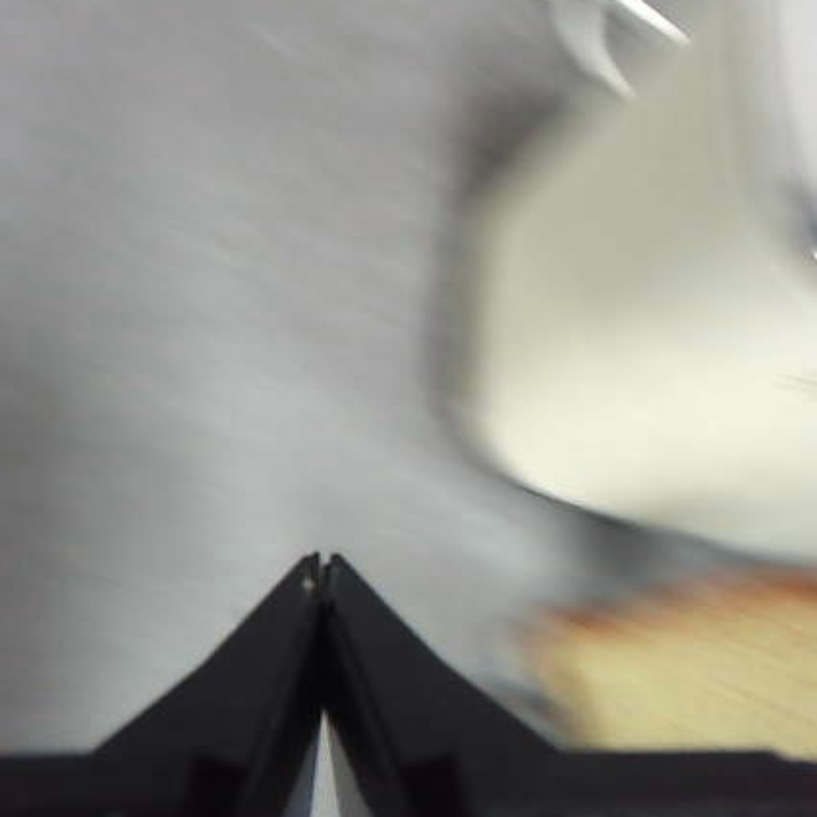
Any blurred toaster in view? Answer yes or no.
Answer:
Yes
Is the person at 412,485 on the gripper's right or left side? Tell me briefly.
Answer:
I don't see the person anywhere in the frame.
